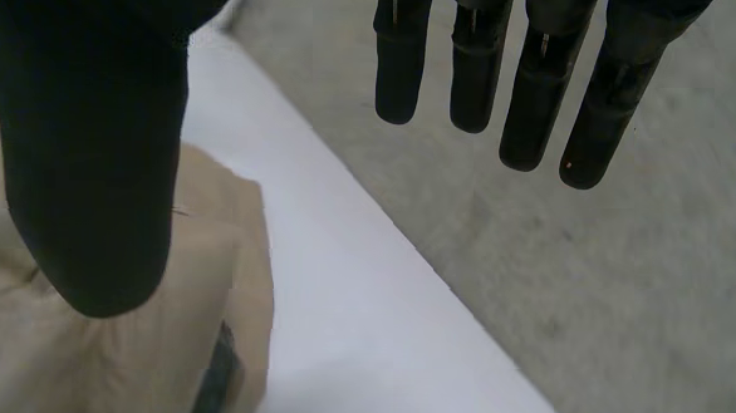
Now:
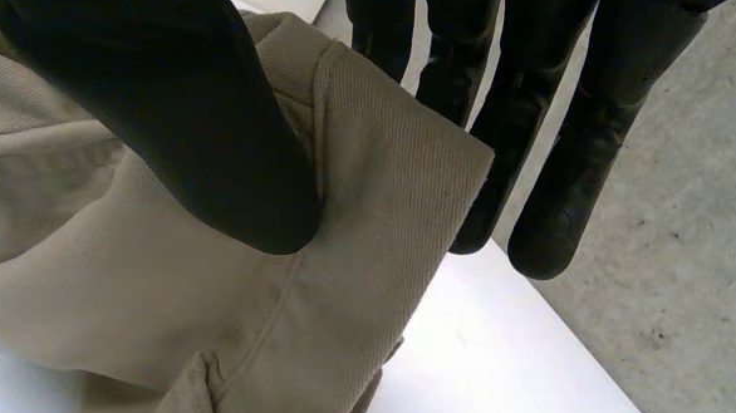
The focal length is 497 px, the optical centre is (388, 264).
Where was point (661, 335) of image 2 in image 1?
[556, 325]
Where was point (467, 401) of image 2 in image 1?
[373, 400]
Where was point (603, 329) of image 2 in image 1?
[508, 321]
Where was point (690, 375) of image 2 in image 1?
[581, 360]
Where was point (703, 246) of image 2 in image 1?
[590, 245]
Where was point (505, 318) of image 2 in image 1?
[416, 317]
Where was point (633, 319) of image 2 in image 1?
[533, 311]
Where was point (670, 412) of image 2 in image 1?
[565, 393]
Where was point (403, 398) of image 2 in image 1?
[311, 404]
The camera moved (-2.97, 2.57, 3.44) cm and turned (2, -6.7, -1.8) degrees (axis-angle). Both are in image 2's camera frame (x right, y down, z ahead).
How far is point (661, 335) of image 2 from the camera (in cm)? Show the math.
In image 1: (556, 325)
Lens distortion: small
Corrected for the turn = (556, 325) rotated by (-2, 6.7, 1.8) degrees = (622, 353)
Parallax in x = 622 - 661 = -39 px
Pixels from centre = 622 - 388 = 234 px
Depth = (focal length · move right - pixels from centre · move ahead) / parallax = (497 · (-2.97) - 234 · 3.44) / (-39) = (-1476.09 - 804.96) / (-39) = -2281.05 / (-39) = 58.5 cm
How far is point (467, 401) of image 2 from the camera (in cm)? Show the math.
In image 1: (373, 400)
Lens distortion: small
Corrected for the turn = (373, 400) rotated by (-2, 6.7, 1.8) degrees = (427, 420)
Parallax in x = 427 - 467 = -40 px
Pixels from centre = 427 - 388 = 39 px
Depth = (focal length · move right - pixels from centre · move ahead) / parallax = (497 · (-2.97) - 39 · 3.44) / (-40) = (-1476.09 - 134.16) / (-40) = -1610.25 / (-40) = 40.3 cm
